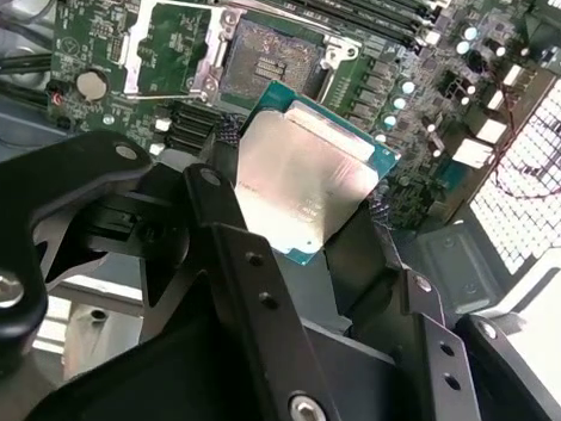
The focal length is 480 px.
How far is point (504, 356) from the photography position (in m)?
0.105

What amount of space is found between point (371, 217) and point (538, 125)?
8.24 inches

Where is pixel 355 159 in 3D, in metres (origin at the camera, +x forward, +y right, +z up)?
(0.141, 0.022, 0.015)

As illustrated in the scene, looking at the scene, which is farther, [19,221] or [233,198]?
[233,198]

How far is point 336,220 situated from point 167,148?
22.4cm

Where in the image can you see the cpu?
[301,183]

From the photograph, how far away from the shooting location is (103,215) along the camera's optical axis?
9.9 cm

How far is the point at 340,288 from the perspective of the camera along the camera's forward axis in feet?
0.470

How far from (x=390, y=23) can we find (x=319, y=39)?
4.6 centimetres

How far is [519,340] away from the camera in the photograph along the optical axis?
0.268 meters

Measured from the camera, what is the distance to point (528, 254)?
0.277 metres

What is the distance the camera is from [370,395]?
0.081 metres

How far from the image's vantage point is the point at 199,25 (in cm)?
30.6

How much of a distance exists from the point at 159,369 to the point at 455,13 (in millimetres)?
308

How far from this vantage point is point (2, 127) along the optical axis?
1.045 ft

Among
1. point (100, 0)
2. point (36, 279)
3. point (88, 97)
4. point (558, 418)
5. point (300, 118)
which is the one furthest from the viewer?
point (88, 97)

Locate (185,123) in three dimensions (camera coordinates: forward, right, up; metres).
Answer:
(0.340, -0.069, 0.063)

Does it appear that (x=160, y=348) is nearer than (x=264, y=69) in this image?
Yes
